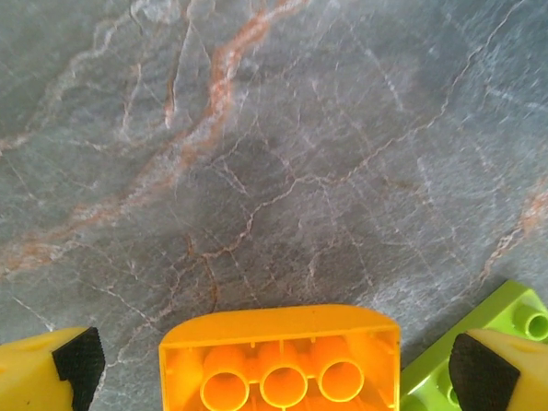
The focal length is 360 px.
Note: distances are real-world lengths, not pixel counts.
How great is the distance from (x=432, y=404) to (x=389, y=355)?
0.115 ft

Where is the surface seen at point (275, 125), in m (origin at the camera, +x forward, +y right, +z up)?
(0.111, 0.001, 0.024)

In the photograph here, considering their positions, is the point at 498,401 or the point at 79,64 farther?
the point at 79,64

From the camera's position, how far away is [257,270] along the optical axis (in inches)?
4.52

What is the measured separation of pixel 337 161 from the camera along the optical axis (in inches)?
4.50

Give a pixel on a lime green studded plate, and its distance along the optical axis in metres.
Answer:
(521,316), 0.115 metres

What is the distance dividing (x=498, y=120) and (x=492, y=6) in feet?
0.116

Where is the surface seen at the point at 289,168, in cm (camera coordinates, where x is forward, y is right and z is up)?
(11.3, 0.5, 1.2)

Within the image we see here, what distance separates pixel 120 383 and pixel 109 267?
0.038m

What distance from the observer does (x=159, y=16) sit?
10.5 centimetres

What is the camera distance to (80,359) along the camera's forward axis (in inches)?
3.30

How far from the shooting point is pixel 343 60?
112 mm

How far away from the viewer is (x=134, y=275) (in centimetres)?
11.1

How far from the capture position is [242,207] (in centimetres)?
11.2

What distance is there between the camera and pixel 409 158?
0.117 m

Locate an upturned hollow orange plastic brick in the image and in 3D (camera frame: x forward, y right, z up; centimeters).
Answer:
(279, 371), at (9.8, 0.2, -4.6)

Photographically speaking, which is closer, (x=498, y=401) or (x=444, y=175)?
(x=498, y=401)

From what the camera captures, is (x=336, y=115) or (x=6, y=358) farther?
(x=336, y=115)

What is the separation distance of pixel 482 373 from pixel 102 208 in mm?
108
